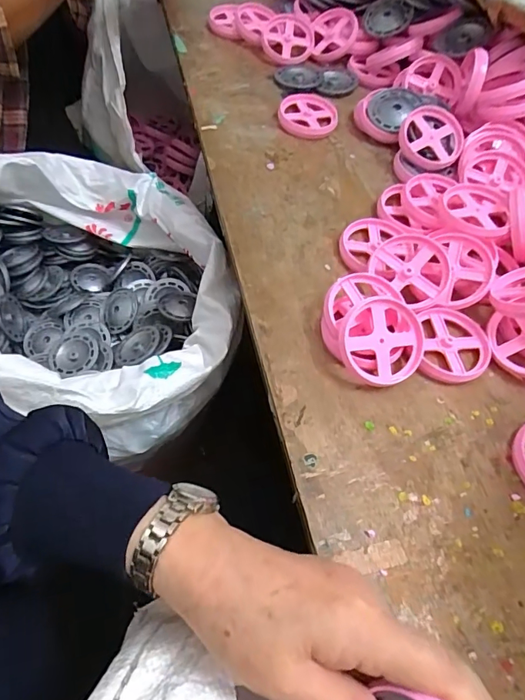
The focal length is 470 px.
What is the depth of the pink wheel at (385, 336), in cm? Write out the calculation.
Endpoints: (380, 296), (380, 387)
Actual size ≈ 6.8 cm
Size in pixels = 387 − 296 = 91 px
Distance = focal length × actual size ÷ size in pixels = 470 × 6.8 ÷ 91 = 35.1 cm
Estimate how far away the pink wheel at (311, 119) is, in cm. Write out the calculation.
Endpoints: (277, 116), (337, 116)
Actual size ≈ 6.7 cm
Size in pixels = 337 − 277 = 60 px
Distance = focal length × actual size ÷ size in pixels = 470 × 6.7 ÷ 60 = 52.5 cm
